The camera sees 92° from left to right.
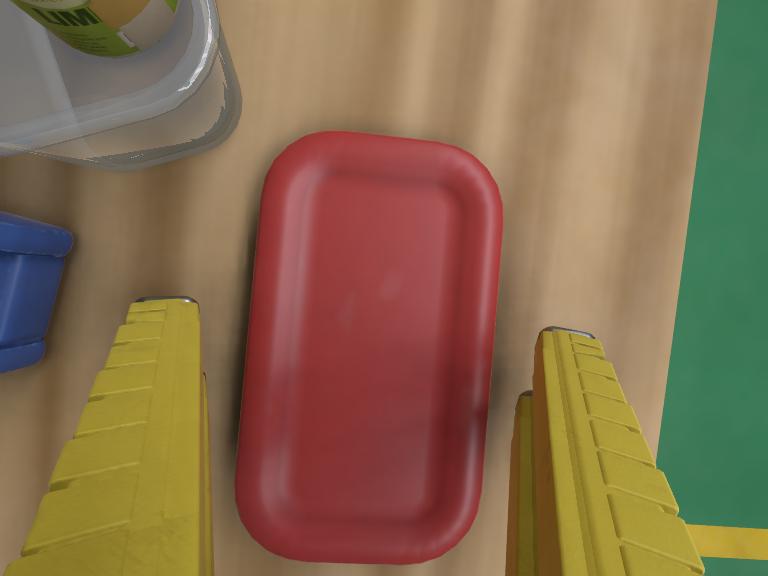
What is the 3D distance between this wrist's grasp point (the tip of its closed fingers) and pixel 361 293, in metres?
0.026

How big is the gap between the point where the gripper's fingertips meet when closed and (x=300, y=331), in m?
0.030

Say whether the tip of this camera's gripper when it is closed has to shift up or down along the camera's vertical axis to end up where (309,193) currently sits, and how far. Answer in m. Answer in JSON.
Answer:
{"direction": "up", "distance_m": 0.066}

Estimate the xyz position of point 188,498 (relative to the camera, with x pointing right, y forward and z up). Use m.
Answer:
(-0.033, 0.063, -0.036)

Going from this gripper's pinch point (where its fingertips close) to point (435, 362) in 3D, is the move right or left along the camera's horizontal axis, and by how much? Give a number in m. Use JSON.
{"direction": "right", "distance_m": 0.026}

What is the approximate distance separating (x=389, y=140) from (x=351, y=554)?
0.162 meters

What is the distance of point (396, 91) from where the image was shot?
16.1 centimetres

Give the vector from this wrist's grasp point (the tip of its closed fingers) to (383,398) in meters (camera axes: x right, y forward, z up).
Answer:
(0.005, 0.004, -0.016)

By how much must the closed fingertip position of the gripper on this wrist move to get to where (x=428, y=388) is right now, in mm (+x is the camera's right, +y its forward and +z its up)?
(23, 5, -13)

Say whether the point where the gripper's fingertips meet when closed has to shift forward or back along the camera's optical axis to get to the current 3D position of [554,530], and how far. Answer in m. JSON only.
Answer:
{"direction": "back", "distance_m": 0.077}

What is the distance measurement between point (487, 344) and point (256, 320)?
0.298 feet

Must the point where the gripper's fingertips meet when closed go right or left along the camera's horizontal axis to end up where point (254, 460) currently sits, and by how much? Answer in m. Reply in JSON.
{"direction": "left", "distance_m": 0.044}

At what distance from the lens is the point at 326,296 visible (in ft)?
0.482

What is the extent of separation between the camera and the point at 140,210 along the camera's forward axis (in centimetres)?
15.6

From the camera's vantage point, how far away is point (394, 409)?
0.148 m

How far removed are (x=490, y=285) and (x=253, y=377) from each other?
99mm

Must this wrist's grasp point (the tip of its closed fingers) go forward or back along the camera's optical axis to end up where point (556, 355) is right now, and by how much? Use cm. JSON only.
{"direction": "back", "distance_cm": 2.4}

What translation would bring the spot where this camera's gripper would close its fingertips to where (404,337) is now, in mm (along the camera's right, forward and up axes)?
(13, 5, 8)

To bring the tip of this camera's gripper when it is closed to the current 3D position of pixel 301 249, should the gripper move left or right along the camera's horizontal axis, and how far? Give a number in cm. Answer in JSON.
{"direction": "left", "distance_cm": 2.8}

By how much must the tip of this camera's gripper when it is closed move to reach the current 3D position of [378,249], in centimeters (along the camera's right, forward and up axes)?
(0.3, 0.5, 4.3)
